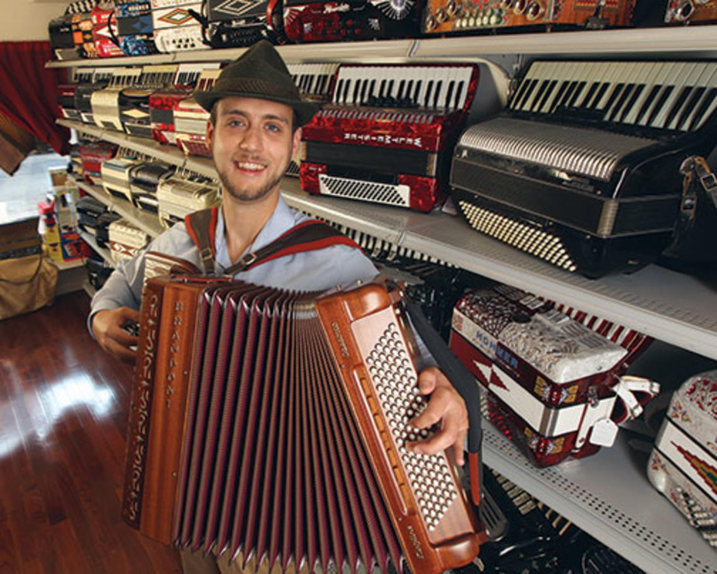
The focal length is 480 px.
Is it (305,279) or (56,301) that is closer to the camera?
(305,279)

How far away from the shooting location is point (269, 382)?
111 centimetres

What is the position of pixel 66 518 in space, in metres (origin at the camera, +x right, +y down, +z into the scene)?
(-1.51, 1.19, 2.46)

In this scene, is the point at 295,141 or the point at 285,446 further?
the point at 295,141

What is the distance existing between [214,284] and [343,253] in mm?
471

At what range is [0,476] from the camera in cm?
269

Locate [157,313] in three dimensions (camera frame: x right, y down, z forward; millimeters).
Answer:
(-463, 60, 1098)

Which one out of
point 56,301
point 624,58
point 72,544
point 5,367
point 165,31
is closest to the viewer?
point 624,58

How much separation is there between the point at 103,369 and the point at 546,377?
3.58 metres

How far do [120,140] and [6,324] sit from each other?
231 centimetres

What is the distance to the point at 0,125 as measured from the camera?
481 cm

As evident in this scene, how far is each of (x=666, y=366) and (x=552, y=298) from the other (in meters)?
0.71

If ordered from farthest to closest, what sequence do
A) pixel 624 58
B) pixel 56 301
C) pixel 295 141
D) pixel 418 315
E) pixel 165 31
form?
pixel 56 301 > pixel 165 31 > pixel 295 141 > pixel 624 58 > pixel 418 315

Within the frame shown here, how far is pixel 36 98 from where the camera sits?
4.86 metres

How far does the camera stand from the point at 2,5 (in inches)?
175

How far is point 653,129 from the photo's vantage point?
3.60ft

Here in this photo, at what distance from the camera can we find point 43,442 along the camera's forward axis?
2.96m

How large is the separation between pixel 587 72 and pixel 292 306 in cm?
101

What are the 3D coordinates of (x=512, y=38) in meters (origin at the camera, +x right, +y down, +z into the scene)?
(0.36, -0.57, 1.10)

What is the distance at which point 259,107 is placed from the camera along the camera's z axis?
136 centimetres

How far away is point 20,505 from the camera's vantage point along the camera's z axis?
2.53m

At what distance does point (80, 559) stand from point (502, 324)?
2276 millimetres

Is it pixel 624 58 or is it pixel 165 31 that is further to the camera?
pixel 165 31
